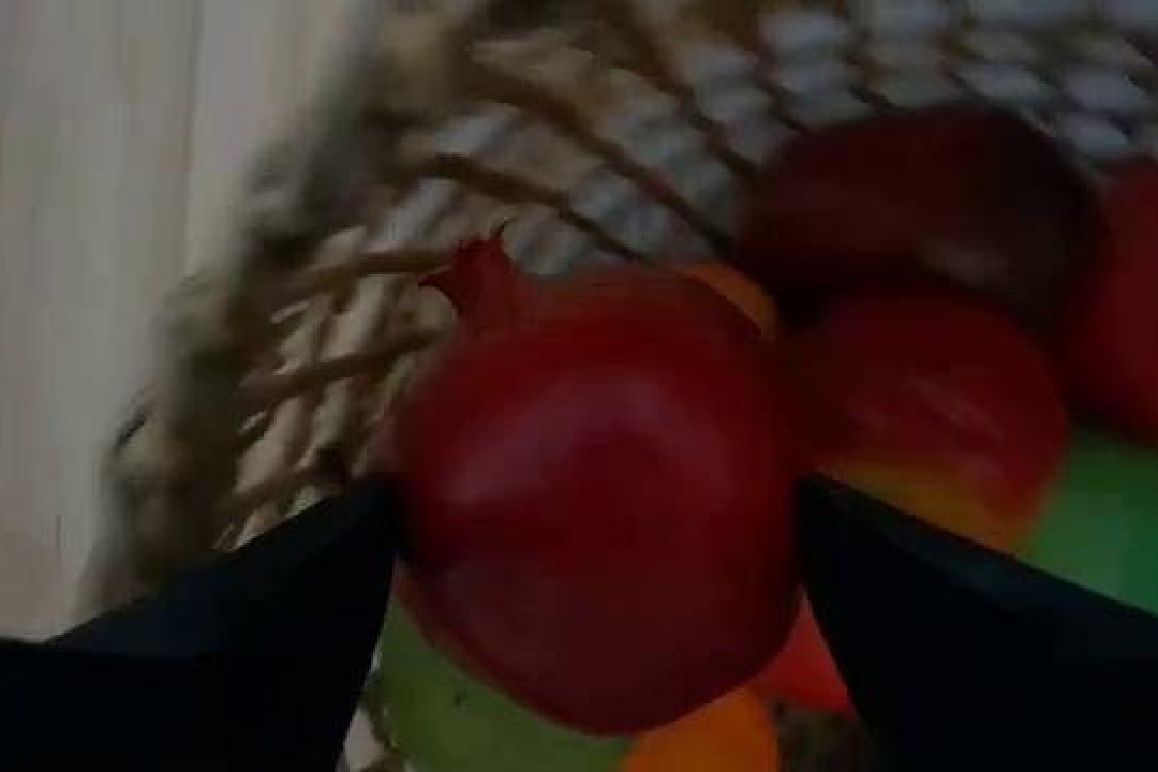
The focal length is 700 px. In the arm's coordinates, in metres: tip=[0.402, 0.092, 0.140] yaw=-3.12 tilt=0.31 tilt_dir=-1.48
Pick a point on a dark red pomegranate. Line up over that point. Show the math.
Dark red pomegranate: at (592, 472)
Spot straight below the gripper: (607, 514)
Gap right in the image ≈ -0.002 m
Gap up in the image ≈ 0.008 m
Image right, in the arm's axes = (cos(yaw), sin(yaw)) = (cos(-3.12), sin(-3.12)) = (-1.000, -0.022)
Image up, in the arm's axes = (-sin(yaw), cos(yaw)) = (0.022, -1.000)
Move = gap right × image right + gap up × image up = -0.002 × (-1.000, -0.022) + 0.008 × (0.022, -1.000) = (0.002, -0.008) m
Goal = tip + move = (0.402, 0.092) + (0.002, -0.008) = (0.404, 0.084) m
Length of the move = √(0.002² + (-0.008)²) = 0.008 m
Lined up already (within 0.02 m)? 0.008 < 0.02, so yes
